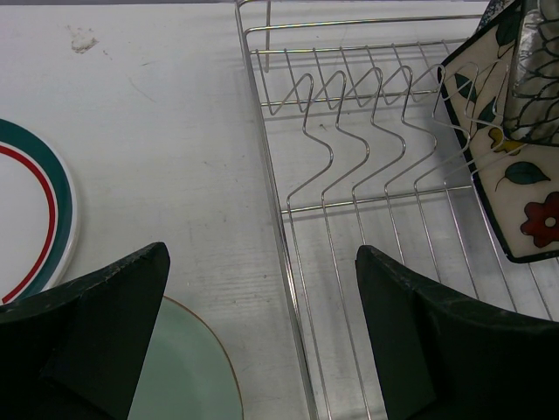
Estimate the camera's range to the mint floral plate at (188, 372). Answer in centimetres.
Roughly 26.6 centimetres
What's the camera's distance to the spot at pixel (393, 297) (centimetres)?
Roughly 10.2 centimetres
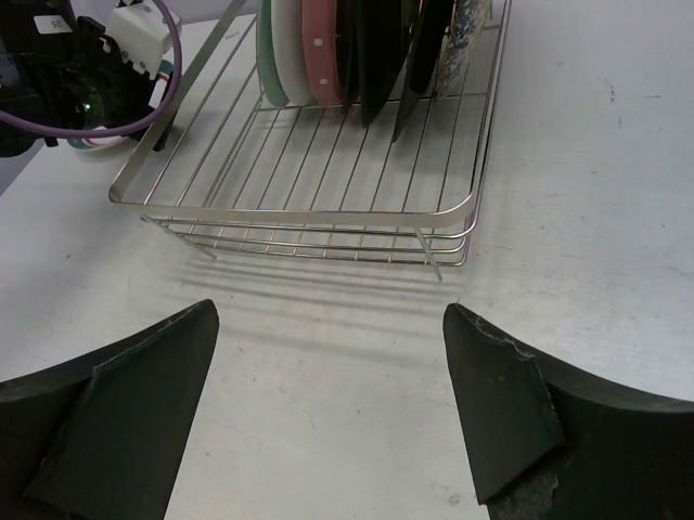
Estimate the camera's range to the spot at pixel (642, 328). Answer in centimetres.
Roughly 28.0 centimetres
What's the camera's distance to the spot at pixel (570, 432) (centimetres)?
Roughly 6.6 centimetres
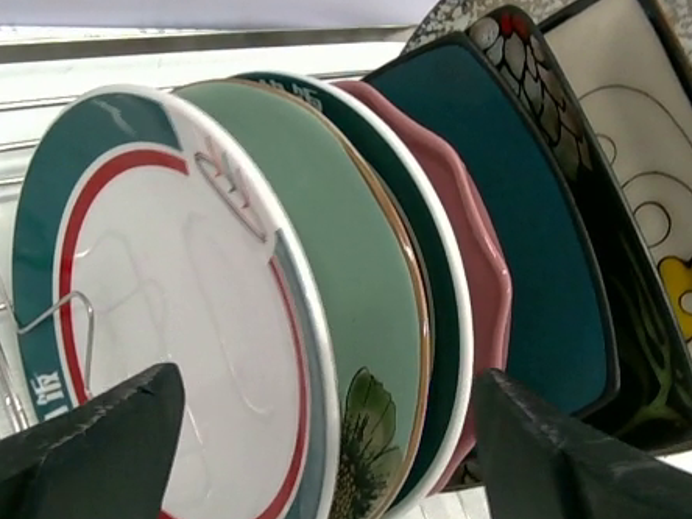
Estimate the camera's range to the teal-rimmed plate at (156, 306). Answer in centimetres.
Roughly 22.4 centimetres
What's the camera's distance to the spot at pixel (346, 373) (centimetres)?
Roughly 20.8 centimetres
